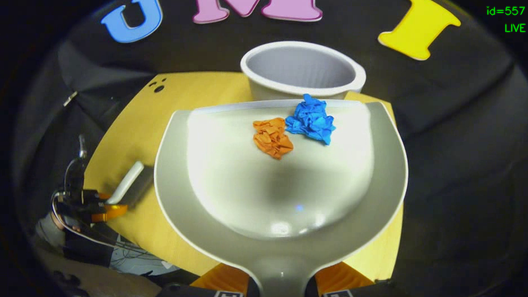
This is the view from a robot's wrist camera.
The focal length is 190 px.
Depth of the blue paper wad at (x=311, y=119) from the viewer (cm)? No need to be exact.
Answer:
approximately 16 centimetres
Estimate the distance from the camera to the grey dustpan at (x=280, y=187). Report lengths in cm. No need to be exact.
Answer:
approximately 15 centimetres
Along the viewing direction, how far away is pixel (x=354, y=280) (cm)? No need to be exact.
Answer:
approximately 7 centimetres
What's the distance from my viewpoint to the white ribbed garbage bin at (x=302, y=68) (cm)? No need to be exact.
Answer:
approximately 43 centimetres
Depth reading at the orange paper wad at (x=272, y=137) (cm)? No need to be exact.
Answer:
approximately 17 centimetres
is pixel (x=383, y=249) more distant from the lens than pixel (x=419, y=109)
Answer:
no
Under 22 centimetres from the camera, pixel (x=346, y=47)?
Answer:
no
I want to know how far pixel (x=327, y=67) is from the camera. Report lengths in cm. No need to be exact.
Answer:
approximately 38 centimetres
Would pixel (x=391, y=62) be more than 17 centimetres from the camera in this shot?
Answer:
yes
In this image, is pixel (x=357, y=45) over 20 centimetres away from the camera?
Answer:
yes
